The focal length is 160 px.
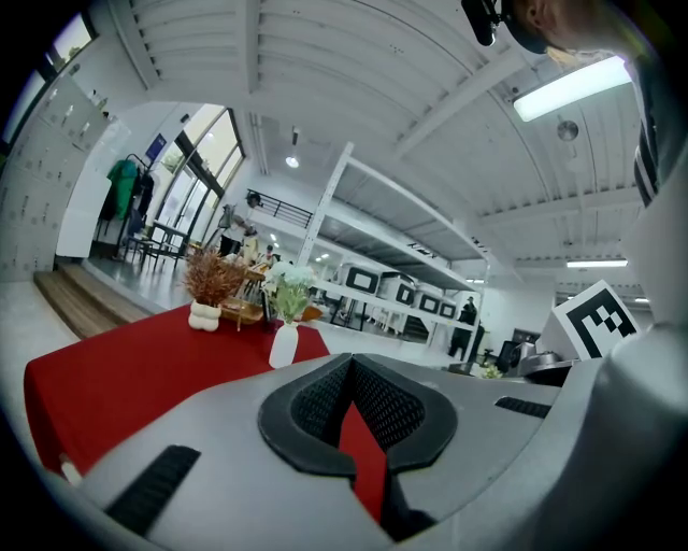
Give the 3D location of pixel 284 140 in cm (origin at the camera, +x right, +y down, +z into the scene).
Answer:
(-198.3, -422.5, 405.7)

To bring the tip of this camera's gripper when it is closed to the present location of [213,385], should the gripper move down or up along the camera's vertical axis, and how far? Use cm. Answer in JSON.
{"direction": "down", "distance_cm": 15.3}

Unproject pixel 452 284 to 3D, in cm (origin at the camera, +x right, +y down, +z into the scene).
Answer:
(112.2, 10.3, 157.8)

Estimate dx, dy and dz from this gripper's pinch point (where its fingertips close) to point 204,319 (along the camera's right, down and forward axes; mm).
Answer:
(-417, 73, 260)

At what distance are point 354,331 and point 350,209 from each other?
1245mm

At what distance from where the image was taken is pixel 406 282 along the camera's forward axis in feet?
4.066

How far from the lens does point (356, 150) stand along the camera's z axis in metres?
1.599

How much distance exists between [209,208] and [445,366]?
665.7 centimetres

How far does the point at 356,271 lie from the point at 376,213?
0.795 m

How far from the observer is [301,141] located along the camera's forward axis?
4.006m

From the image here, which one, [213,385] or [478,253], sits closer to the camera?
[213,385]

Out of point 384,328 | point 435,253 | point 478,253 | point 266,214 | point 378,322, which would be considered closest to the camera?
point 478,253

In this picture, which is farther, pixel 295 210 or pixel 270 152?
pixel 295 210

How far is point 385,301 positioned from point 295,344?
761 millimetres

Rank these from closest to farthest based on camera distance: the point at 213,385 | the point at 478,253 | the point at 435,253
the point at 213,385, the point at 478,253, the point at 435,253

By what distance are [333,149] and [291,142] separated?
140.8cm

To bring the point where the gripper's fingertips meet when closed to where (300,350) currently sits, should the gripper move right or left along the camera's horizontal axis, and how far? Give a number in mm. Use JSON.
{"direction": "left", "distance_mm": 174}

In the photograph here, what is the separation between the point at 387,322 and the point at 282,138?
618.9 centimetres

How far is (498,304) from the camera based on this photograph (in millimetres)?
3854

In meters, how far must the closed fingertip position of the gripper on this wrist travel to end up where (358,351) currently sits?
1.084

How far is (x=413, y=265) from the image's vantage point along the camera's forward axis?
54.90 inches

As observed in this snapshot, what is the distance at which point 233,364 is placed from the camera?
30.8 centimetres

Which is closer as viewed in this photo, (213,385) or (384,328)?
(213,385)

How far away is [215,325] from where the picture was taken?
1.297ft

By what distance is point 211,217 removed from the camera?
4331mm

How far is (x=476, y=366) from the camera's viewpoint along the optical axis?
3.883ft

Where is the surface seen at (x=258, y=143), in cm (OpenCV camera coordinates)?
(-283.0, -418.3, 395.9)
